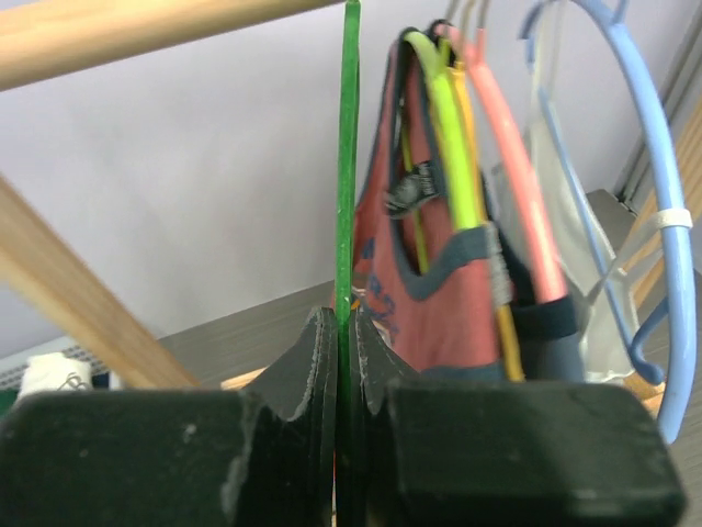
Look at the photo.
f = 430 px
As far as I can tell, pixel [375, 333] is 11.8 cm from the camera.
The depth of pixel [275, 206] is 63.8 cm.
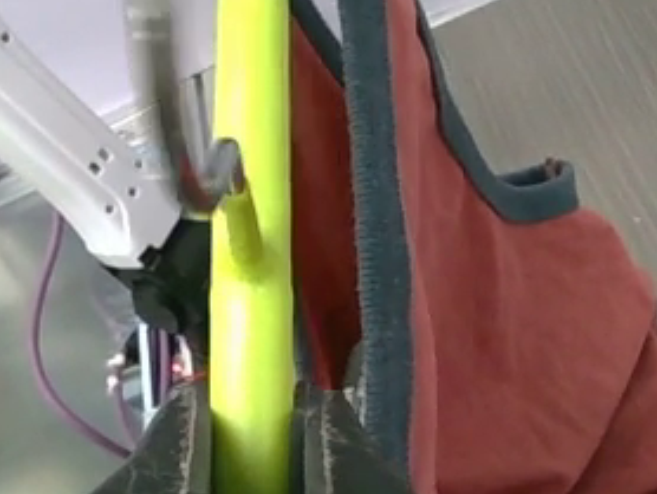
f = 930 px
As far as I can tell, pixel [161, 263] is 58.4 cm from the camera.
The depth of pixel [90, 176] is 55.2 cm.
